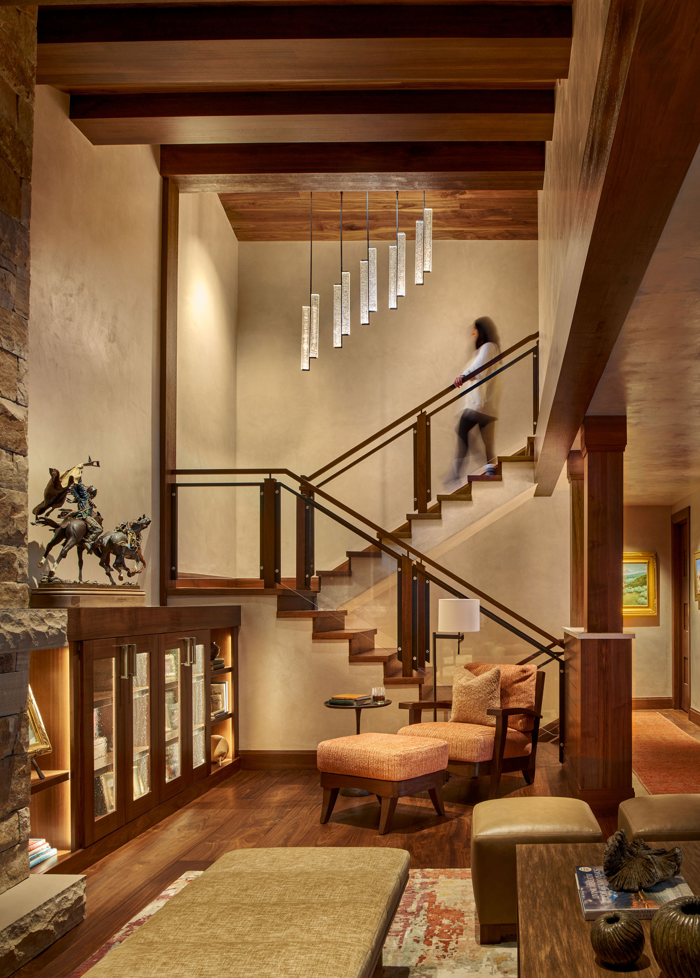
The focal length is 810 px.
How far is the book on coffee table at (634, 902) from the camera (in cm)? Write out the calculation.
Endpoints: (578, 892), (692, 891)
Physical size ≈ 32.7 cm
Size in pixels = √((692 − 578)² + (892 − 891)²) = 114 px
Distance from the camera = focal length × physical size ÷ size in pixels = 810 × 32.7 ÷ 114 = 232.3 cm
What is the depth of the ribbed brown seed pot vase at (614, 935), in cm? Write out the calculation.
Endpoints: (590, 938), (644, 938)
Physical size ≈ 13.1 cm
Size in pixels = 644 − 590 = 54 px
Distance from the camera = focal length × physical size ÷ size in pixels = 810 × 13.1 ÷ 54 = 196.5 cm
